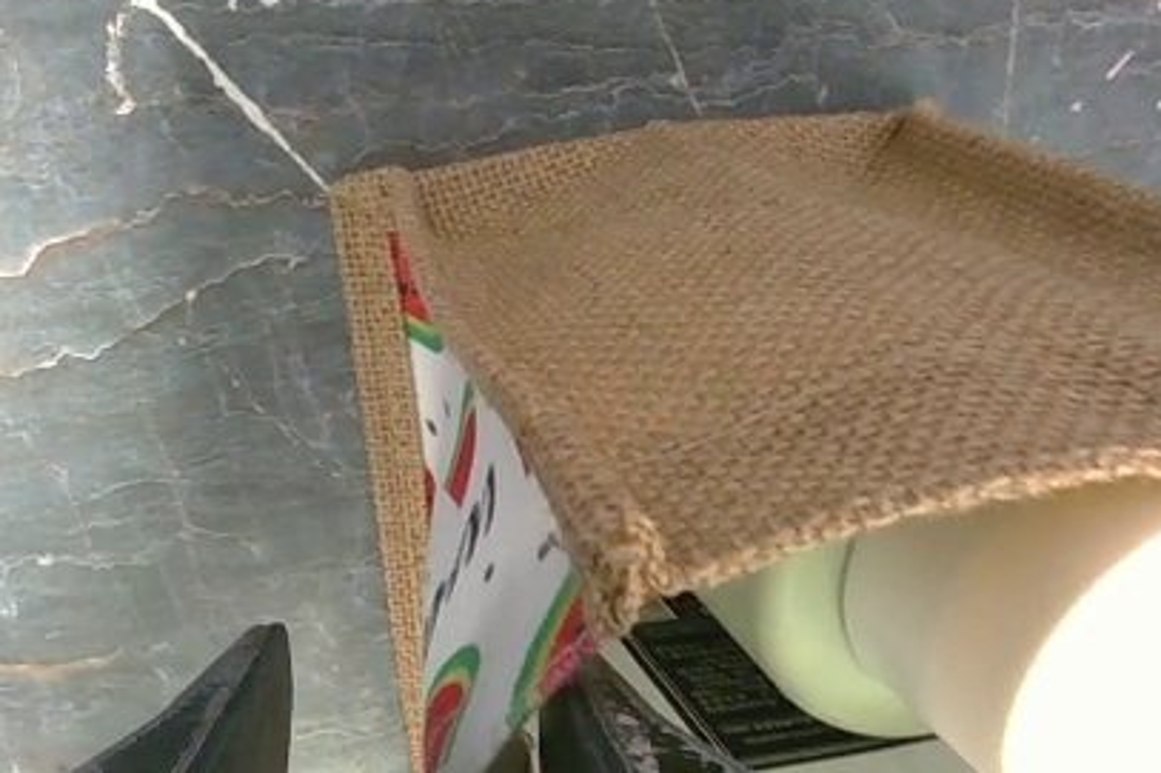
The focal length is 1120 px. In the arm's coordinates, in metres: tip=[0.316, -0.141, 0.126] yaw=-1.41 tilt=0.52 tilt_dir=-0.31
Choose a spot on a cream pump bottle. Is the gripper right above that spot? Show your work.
Cream pump bottle: pixel (1111, 646)
Where the gripper would land: (287, 390)
Error right in the picture ~ 0.066 m
Error up in the picture ~ 0.016 m (measured in the arm's xy plane; from this camera angle, the point appears below the landing spot)
Picture right, in the arm's axes = (cos(yaw), sin(yaw)) = (cos(-1.41), sin(-1.41)) = (0.160, -0.987)
Picture up, in the arm's axes = (-sin(yaw), cos(yaw)) = (0.987, 0.160)
Move = error right * picture right + error up * picture up = 0.066 * (0.160, -0.987) + 0.016 * (0.987, 0.160) = (0.026, -0.063) m
Target = tip + move = (0.316, -0.141) + (0.026, -0.063) = (0.342, -0.204) m
Length of the move = sqrt(0.026**2 + (-0.063)**2) = 0.068 m
Lined up (within 0.02 m)? 0.068 >= 0.02, so no
